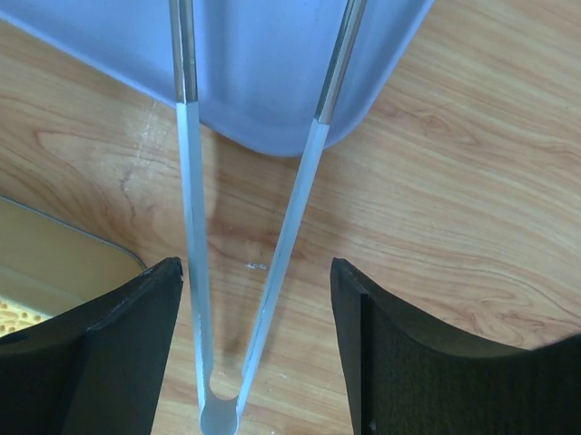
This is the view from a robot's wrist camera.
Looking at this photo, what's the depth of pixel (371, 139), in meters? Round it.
0.17 m
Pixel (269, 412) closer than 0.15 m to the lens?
no
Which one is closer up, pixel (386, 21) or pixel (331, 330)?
pixel (386, 21)
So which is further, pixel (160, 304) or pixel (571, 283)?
pixel (571, 283)
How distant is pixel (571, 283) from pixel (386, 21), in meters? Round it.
0.15 m
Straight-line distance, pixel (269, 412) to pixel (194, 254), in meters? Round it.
0.11 m
